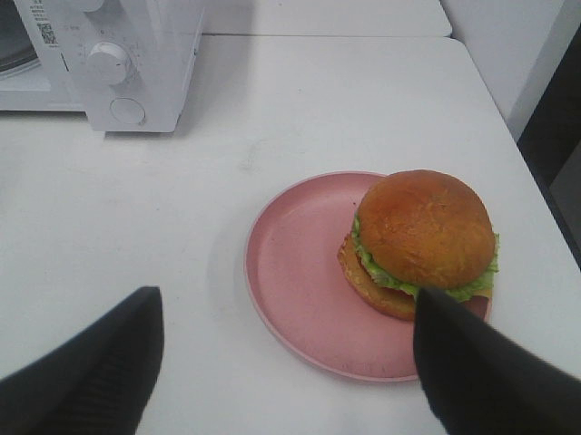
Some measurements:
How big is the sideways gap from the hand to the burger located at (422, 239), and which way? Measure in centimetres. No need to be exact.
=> 10 cm right.
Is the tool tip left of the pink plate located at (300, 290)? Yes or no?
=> Yes
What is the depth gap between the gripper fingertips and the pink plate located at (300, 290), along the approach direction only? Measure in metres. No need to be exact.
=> Roughly 0.24 m.
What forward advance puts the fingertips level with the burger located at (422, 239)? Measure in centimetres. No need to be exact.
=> It's 18 cm.
